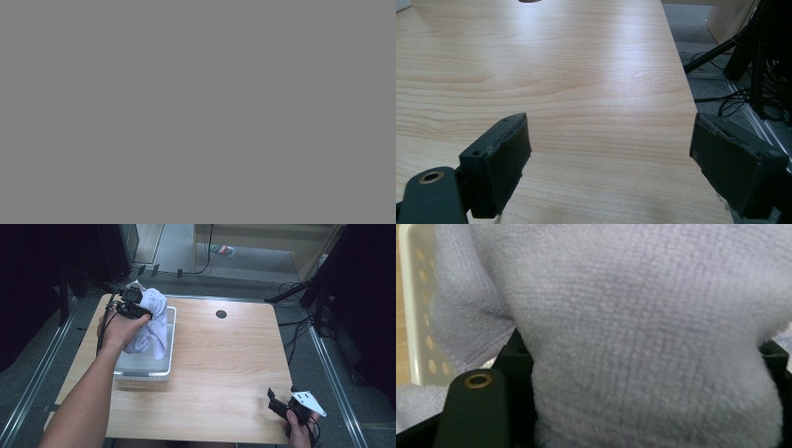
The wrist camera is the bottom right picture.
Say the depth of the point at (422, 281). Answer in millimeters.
205 mm
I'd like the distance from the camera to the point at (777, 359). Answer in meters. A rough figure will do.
0.08 m
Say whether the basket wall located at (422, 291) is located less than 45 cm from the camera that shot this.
Yes
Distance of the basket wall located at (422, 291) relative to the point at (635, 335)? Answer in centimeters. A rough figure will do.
18 cm
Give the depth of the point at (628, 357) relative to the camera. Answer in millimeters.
63 mm
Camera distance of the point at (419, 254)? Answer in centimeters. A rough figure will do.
21 cm
